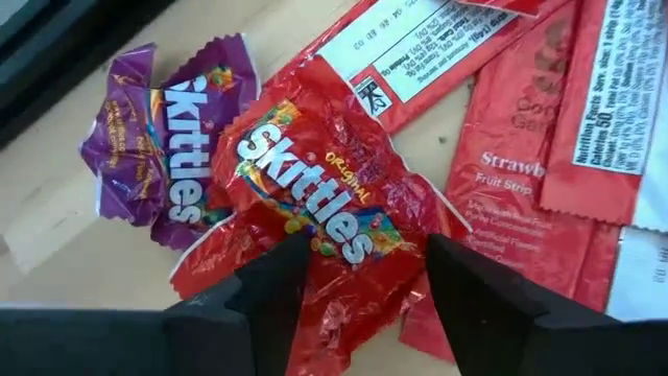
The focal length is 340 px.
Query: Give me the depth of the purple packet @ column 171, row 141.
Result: 115 mm
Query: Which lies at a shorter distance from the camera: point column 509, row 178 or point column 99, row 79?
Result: point column 509, row 178
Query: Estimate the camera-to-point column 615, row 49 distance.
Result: 102 mm
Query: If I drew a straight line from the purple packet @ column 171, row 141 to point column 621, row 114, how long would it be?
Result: 143 mm
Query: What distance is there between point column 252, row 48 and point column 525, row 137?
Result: 102 mm
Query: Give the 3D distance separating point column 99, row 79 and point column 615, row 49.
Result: 189 mm
